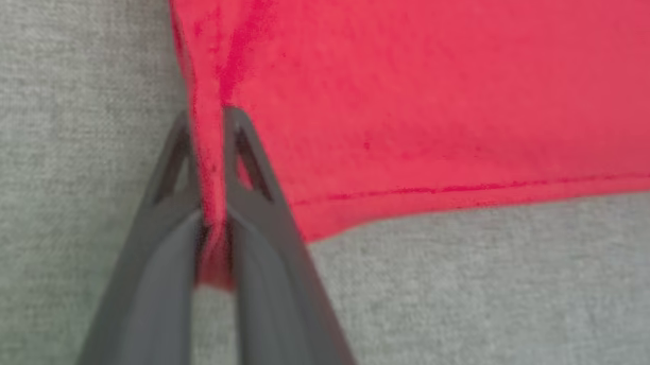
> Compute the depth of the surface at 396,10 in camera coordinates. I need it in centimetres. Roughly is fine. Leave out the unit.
14
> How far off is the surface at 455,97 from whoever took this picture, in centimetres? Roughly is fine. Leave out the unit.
14
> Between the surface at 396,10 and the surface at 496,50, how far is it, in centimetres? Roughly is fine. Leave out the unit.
3
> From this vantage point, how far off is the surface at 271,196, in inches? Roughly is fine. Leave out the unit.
3
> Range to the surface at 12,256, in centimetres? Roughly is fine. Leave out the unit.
9
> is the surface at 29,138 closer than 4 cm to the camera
nope
